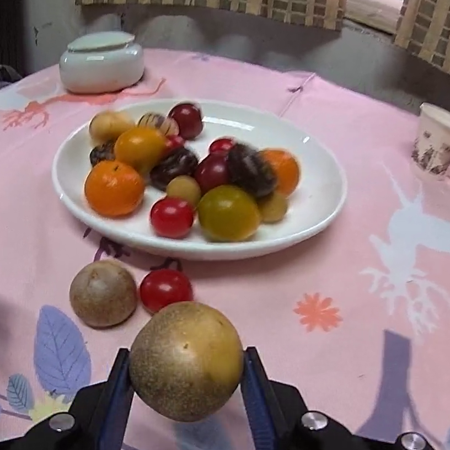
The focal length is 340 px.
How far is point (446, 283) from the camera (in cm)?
22.9
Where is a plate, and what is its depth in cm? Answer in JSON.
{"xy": [327, 198], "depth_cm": 26.6}
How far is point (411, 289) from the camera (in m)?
0.23
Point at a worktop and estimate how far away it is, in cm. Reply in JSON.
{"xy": [386, 353], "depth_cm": 19.2}
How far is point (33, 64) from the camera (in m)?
1.25
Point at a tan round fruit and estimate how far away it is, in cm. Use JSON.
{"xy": [186, 359], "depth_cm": 10.1}
